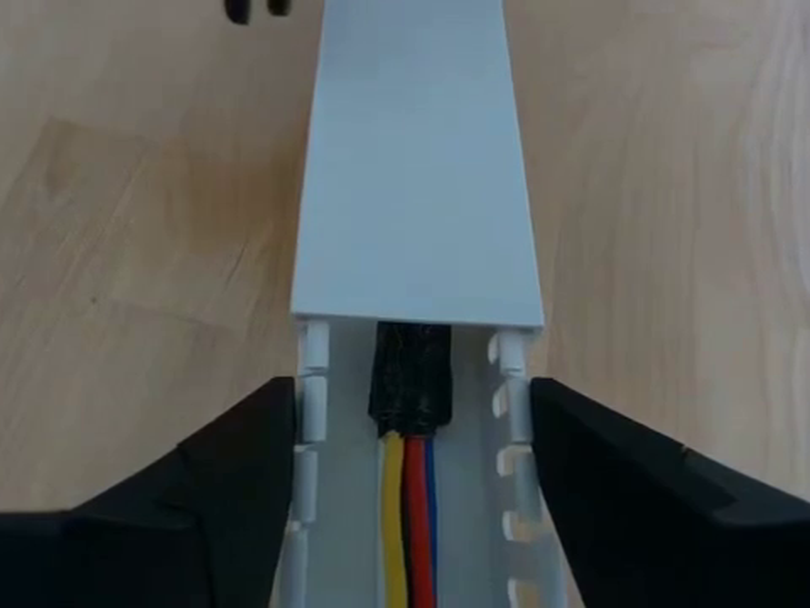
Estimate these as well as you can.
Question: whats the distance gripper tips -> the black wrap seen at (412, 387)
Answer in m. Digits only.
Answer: 0.017

